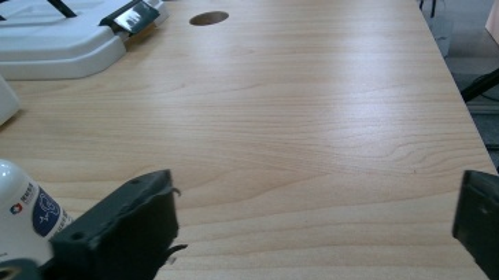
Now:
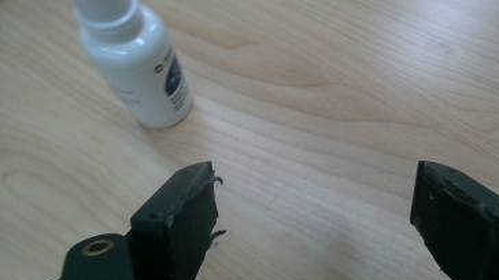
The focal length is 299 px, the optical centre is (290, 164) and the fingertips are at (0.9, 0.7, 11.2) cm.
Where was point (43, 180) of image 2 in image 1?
out of view
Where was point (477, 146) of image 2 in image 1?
[383, 170]
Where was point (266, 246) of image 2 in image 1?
out of view
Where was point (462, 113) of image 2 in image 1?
[358, 149]
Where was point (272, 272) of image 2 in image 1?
out of view
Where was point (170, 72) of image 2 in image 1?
[37, 209]
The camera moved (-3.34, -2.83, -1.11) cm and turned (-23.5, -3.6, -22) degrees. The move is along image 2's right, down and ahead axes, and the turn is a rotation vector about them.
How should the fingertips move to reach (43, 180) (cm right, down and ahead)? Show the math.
Same point in image 1: out of view, so can't triangulate
Estimated depth ≈ 13.6 cm
Right of the camera ≈ -11.4 cm
Down from the camera ≈ 0.7 cm
From the fingertips = (right, down, depth) − fingertips = (-11.4, 0.7, 13.6) − (0.9, 0.7, 11.2) = (-12.3, 0.0, 2.4) cm
Between the fingers? no
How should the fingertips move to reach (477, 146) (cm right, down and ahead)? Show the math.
Same point in image 1: (383, 170)
Lens distortion: small
With the camera's turn undone = (383, 170) rotated by (23.5, 3.6, 22) degrees = (424, 86)
Shift in y = 86 − 146 = -60 px
Pixels from centre = 86 − 164 = -78 px
Depth = (focal length × move down − pixels from centre × move ahead) / shift = (299 × (-2.83) − (-78) × (-1.11)) / (-60) = (-846.17 − 86.58) / (-60) = -932.75 / (-60) = 15.5 cm
Right of the camera ≈ 9.8 cm
Down from the camera ≈ -1.0 cm
From the fingertips = (right, down, depth) − fingertips = (9.8, -1.0, 15.5) − (0.9, 0.7, 11.2) = (8.9, -1.7, 4.3) cm
Between the fingers? no
